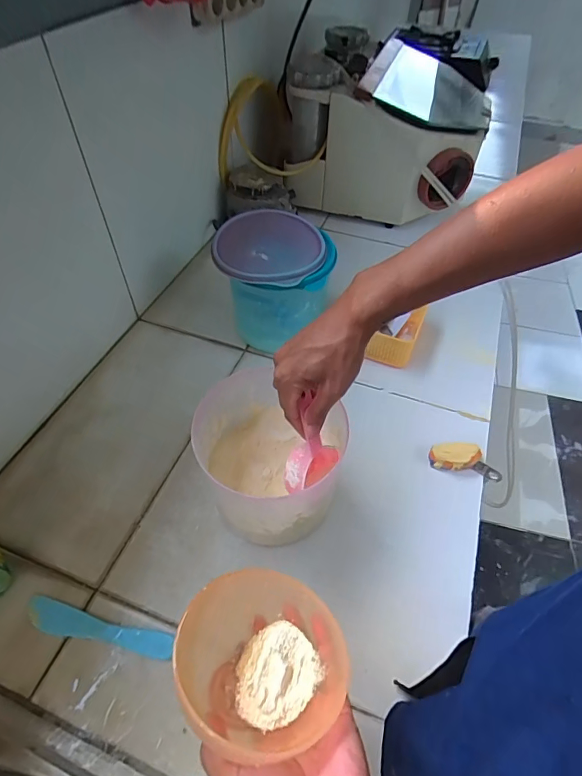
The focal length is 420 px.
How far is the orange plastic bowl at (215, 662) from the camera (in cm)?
31.5
